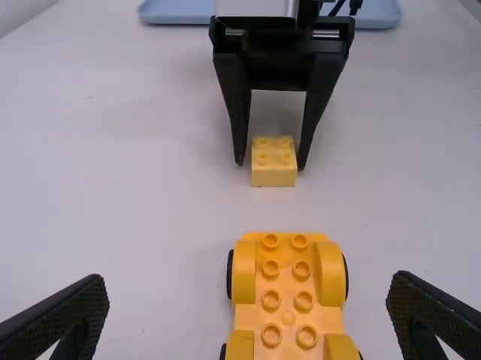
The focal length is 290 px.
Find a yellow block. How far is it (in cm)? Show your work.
Pixel: (274, 163)
Edge pixels: (252, 161), (296, 161)
Apparent size = 296 - 252 = 44 px
Actual size ~ 3.1 cm
Depth = focal length * actual size / apparent size = 290 * 3.1 / 44 = 20.4 cm
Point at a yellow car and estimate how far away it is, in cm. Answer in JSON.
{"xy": [288, 283], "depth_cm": 14.8}
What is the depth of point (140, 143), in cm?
25.4
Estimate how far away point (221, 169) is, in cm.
23.1
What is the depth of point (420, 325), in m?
0.08
